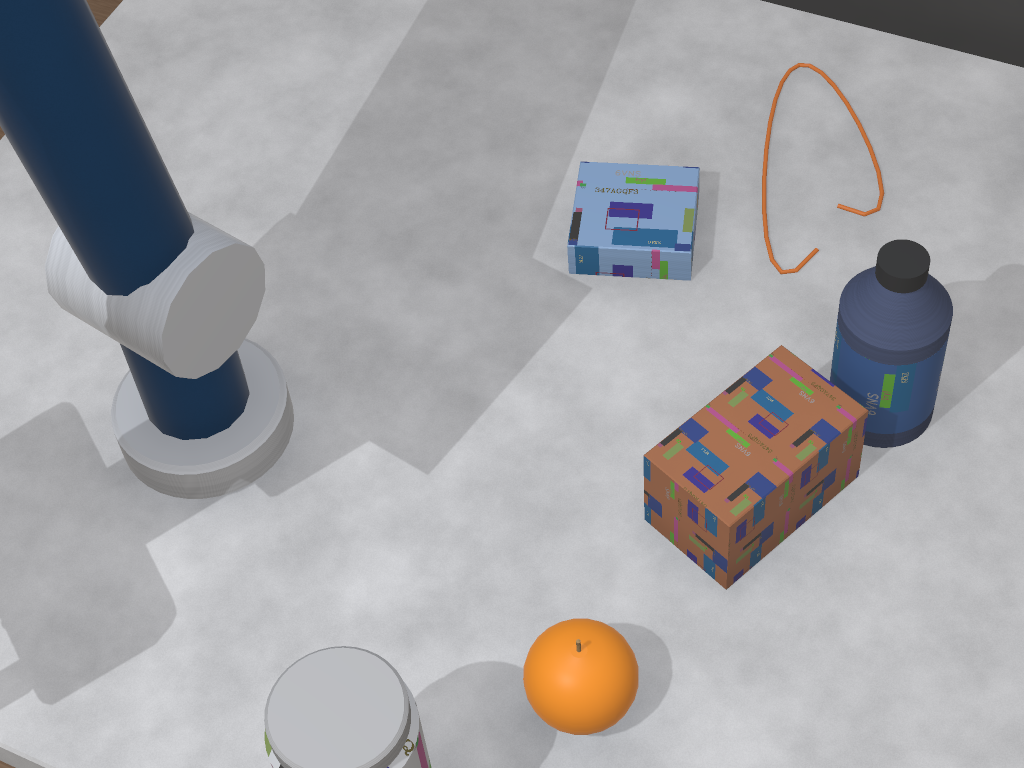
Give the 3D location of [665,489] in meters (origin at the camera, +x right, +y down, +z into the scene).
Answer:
(0.090, 0.062, 1.046)

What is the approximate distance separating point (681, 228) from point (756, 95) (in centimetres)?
17.0

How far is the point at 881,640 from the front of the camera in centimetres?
103.7

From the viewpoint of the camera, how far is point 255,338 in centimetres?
120.7

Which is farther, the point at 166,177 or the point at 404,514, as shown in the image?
the point at 404,514

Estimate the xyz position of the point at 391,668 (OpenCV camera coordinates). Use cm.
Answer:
(-6.0, 14.1, 88.5)

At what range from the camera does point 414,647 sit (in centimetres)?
105.5

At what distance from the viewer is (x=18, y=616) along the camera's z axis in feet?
3.56

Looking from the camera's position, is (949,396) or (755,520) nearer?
(755,520)

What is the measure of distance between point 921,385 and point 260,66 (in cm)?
58.4

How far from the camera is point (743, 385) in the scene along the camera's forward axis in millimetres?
1067

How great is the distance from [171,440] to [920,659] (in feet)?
1.55

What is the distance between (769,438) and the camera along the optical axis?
1.04m

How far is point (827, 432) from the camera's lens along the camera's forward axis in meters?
1.04

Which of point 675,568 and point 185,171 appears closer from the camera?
point 675,568

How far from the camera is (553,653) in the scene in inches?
38.61

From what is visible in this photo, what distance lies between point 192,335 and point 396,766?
0.29m
